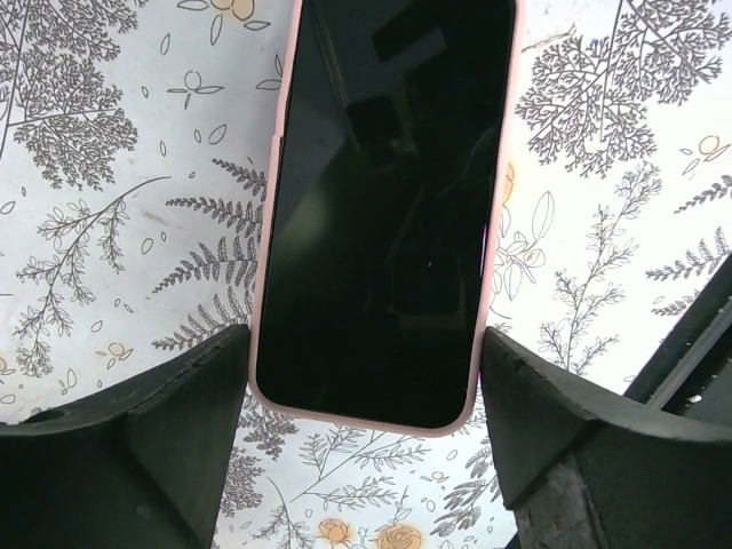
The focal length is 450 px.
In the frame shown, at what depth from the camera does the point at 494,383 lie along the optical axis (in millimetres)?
126

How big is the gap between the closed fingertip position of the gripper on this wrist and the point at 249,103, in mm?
100

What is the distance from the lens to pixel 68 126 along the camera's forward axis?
6.90 inches

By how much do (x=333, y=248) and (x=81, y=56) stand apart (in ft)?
0.408

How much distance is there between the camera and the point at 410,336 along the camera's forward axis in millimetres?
139

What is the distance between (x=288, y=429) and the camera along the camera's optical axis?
23.3cm

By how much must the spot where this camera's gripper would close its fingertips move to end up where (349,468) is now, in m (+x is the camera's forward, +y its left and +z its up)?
(0.094, 0.008, -0.085)

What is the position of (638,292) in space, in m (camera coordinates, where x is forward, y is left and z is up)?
(0.200, -0.123, -0.006)

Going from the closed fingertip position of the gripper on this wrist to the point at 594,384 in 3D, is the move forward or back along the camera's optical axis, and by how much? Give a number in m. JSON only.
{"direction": "back", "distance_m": 0.056}

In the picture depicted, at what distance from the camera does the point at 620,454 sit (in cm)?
6.4

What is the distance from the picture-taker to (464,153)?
0.136 m

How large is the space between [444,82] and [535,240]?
86 millimetres

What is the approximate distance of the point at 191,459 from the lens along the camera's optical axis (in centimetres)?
9.7

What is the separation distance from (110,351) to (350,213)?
0.154 m

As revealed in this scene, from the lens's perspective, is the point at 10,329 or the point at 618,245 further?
the point at 10,329

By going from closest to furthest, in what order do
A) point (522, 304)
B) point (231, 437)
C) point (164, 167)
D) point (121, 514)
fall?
point (121, 514)
point (231, 437)
point (164, 167)
point (522, 304)

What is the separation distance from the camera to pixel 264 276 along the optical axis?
0.142m

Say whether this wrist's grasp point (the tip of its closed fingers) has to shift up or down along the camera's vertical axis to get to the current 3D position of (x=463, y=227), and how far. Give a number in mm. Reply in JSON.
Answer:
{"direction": "up", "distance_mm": 35}

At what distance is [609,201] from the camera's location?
0.184 metres

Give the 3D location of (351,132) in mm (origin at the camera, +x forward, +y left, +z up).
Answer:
(138, 5, 45)

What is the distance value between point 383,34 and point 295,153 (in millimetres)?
45

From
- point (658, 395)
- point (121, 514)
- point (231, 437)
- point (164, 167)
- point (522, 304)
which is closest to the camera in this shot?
point (121, 514)

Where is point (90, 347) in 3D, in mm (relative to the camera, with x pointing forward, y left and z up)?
(216, 135, -33)

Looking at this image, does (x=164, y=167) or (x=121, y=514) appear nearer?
(x=121, y=514)

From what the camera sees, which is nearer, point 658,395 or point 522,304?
point 522,304

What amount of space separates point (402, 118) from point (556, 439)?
0.324 ft
